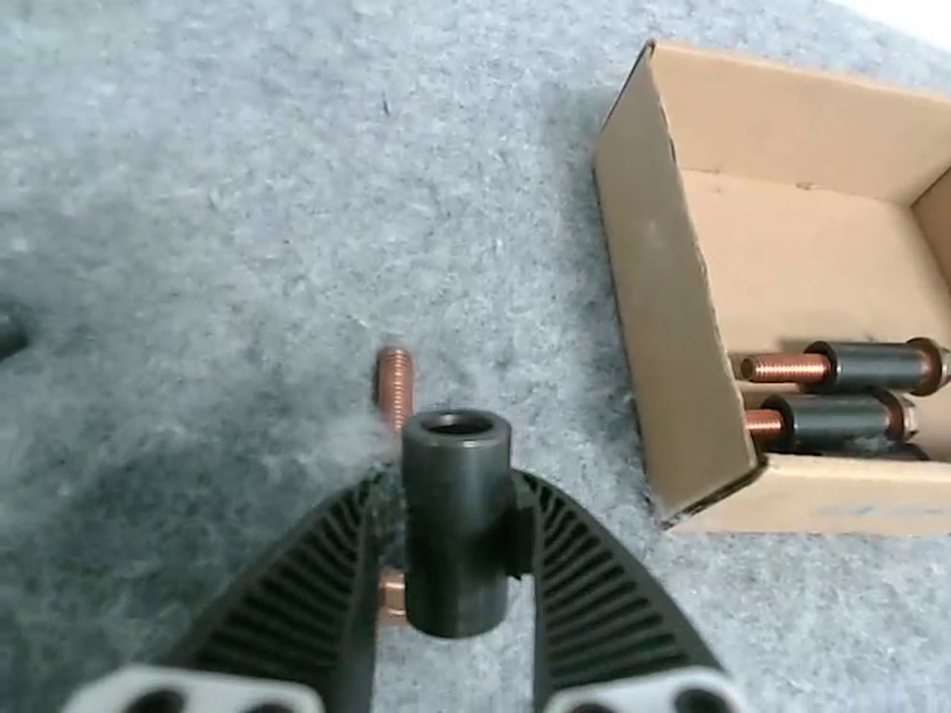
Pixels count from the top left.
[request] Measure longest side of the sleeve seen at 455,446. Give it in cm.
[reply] 3.9 cm
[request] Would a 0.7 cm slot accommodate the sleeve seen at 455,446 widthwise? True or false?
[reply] False
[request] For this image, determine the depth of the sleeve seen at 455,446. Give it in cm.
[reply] 10.9 cm
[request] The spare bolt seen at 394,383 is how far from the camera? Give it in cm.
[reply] 18.3 cm
